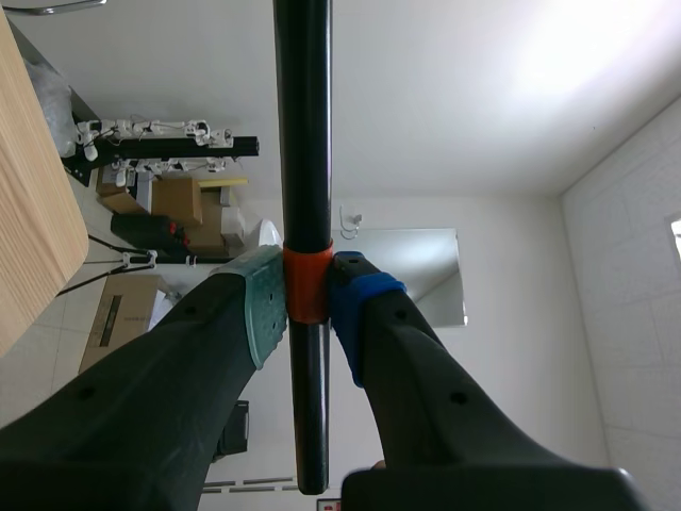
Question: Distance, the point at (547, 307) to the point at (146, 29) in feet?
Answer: 8.3

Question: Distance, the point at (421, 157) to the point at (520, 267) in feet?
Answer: 3.3

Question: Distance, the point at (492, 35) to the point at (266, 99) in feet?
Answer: 2.9

